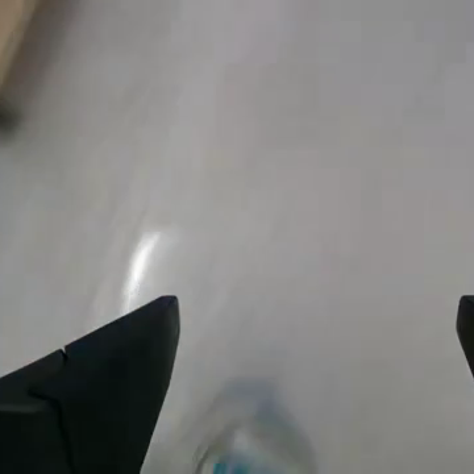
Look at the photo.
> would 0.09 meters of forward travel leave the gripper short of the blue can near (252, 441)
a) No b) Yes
b) Yes
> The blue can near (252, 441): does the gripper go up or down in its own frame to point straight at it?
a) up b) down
b) down
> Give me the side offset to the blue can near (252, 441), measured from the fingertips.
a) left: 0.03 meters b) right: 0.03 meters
a) left: 0.03 meters
